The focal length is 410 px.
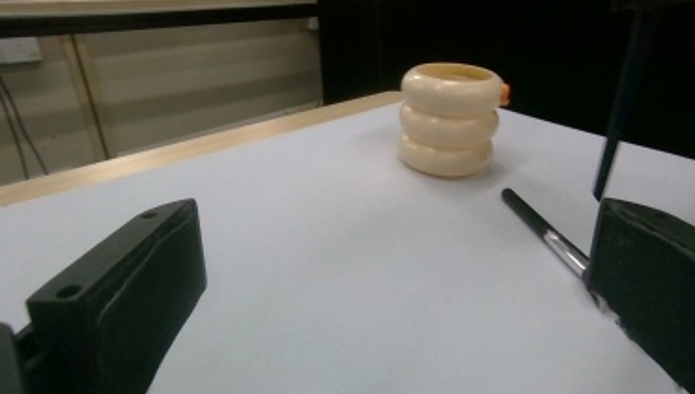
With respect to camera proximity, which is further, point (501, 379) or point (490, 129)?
point (490, 129)

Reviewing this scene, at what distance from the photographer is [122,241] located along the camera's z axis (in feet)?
0.234

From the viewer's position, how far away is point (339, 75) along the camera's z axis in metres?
1.509

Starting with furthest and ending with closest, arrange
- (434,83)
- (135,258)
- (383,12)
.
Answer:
1. (383,12)
2. (434,83)
3. (135,258)

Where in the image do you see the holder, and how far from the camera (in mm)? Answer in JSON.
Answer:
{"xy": [449, 120], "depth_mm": 382}

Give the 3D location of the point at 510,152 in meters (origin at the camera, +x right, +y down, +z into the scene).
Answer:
(0.194, -0.053, 0.476)

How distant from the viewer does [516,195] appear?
0.369 metres

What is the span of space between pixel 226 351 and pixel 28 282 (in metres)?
0.154

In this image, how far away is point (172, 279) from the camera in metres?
0.078

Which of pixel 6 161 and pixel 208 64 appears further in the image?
pixel 208 64

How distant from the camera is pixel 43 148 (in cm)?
128.0

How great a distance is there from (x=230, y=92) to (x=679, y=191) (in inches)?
61.13

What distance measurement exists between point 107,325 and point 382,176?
0.366 metres

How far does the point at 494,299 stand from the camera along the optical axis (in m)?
0.267

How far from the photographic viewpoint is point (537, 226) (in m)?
0.330

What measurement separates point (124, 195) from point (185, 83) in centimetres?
128.7

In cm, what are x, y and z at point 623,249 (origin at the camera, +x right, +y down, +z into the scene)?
(5.5, 1.0, 8.0)

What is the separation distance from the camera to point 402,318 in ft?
0.828
